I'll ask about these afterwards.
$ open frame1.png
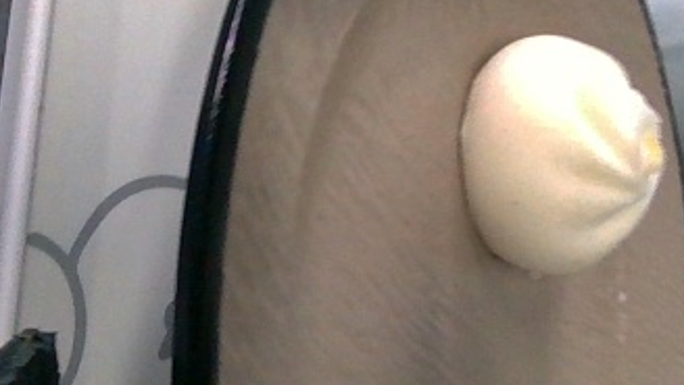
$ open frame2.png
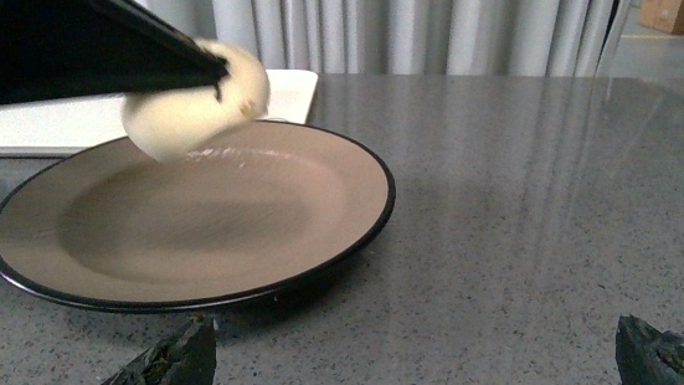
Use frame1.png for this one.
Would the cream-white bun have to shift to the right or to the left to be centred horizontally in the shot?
left
